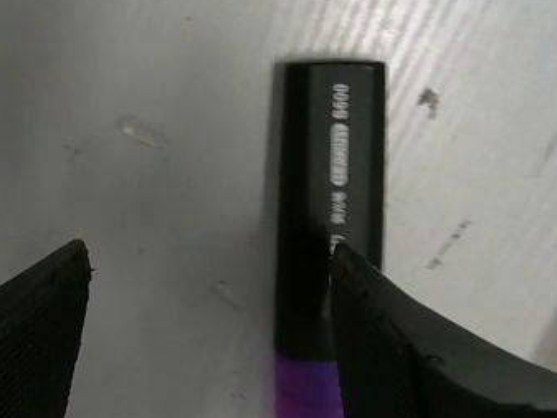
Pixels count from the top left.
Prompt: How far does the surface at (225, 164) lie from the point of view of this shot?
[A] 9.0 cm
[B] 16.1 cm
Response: B

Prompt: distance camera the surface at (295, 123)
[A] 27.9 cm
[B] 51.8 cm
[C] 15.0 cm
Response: C

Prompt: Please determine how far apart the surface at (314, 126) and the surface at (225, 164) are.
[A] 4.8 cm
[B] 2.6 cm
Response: B

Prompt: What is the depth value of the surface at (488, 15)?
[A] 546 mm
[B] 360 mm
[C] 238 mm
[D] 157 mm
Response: D

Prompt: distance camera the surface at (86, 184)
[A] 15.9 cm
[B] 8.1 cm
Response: A

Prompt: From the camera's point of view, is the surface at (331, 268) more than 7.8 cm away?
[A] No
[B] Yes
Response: B

